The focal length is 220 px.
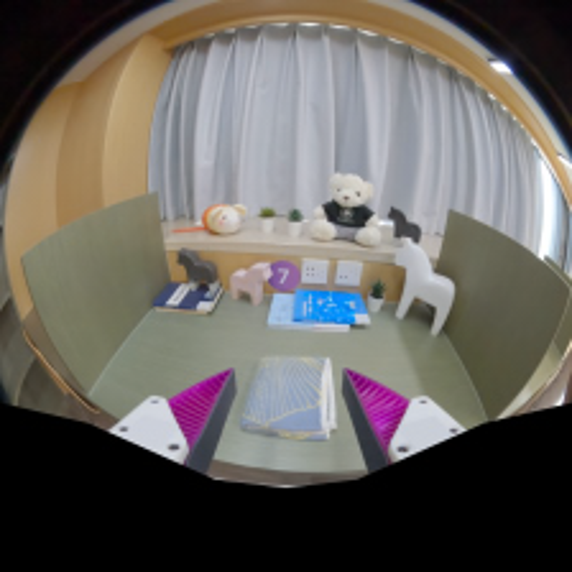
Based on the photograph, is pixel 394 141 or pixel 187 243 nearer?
pixel 187 243

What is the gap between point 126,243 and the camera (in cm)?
54.0

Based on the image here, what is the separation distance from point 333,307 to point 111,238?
717mm

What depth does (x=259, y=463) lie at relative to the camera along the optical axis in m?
0.306

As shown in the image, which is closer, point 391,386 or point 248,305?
point 391,386

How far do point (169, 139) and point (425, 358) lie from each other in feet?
4.938

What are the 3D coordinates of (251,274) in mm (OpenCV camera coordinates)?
(-111, -34, 703)

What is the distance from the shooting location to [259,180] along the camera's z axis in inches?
42.44

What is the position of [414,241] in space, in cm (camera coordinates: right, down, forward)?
(47.2, -16.2, 71.4)

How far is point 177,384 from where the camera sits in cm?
45.2

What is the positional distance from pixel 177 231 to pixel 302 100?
0.874m

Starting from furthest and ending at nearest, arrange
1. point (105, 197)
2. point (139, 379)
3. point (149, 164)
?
point (149, 164) → point (105, 197) → point (139, 379)

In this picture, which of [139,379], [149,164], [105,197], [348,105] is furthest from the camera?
[149,164]

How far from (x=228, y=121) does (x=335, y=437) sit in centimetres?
130.4

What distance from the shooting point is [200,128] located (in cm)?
83.1

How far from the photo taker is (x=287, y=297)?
783 mm

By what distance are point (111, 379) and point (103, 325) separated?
0.495 ft

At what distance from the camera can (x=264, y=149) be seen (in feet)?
3.306

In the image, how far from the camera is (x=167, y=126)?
0.853 meters

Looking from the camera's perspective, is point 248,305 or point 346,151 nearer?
point 248,305

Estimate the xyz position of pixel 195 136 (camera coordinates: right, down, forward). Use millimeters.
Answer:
(-447, -729, 845)

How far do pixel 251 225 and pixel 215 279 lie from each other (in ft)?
1.051

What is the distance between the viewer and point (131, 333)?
1.917 feet
